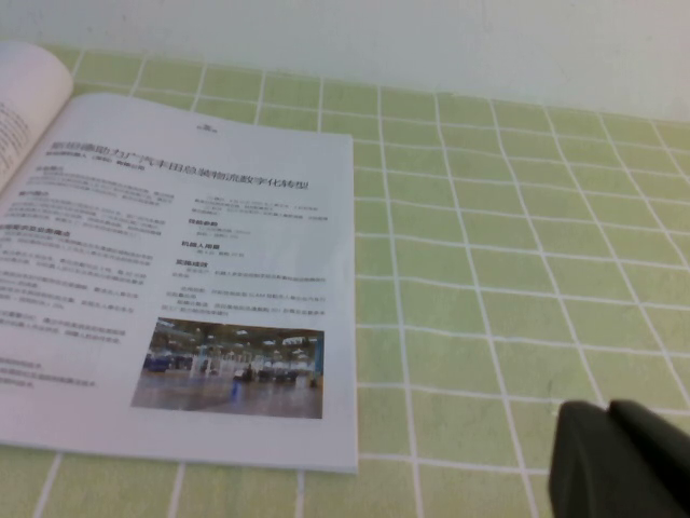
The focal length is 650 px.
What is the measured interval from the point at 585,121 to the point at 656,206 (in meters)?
0.12

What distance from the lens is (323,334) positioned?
12.94 inches

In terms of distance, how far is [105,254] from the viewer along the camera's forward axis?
1.136 ft

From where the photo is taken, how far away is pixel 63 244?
34.6 cm

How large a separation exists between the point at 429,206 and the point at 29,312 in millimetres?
244

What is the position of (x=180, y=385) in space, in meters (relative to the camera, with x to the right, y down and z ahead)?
(-0.072, 0.050, 0.291)

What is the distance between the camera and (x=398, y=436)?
0.29 meters

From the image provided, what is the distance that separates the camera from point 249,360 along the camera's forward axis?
30.8 cm

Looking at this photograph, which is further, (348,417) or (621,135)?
(621,135)

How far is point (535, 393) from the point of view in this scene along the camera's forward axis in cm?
32.2

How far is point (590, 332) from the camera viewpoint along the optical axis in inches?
14.20

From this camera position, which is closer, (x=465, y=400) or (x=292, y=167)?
(x=465, y=400)

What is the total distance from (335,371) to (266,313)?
0.161 ft

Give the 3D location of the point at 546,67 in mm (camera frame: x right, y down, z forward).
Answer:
(165, -168, 538)

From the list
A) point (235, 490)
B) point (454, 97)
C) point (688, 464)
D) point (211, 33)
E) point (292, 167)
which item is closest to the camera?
point (688, 464)

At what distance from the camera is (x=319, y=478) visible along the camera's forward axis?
26.8 cm

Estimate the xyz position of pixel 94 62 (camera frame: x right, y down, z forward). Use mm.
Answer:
(-190, -161, 503)

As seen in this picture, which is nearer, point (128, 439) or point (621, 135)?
point (128, 439)

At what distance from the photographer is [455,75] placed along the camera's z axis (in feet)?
1.78

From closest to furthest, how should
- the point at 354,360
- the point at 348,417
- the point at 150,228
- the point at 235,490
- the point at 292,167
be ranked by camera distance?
the point at 235,490 → the point at 348,417 → the point at 354,360 → the point at 150,228 → the point at 292,167

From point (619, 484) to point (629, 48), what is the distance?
1.723 ft

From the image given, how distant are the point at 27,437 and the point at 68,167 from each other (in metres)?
0.19

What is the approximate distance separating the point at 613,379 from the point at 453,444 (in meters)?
0.10
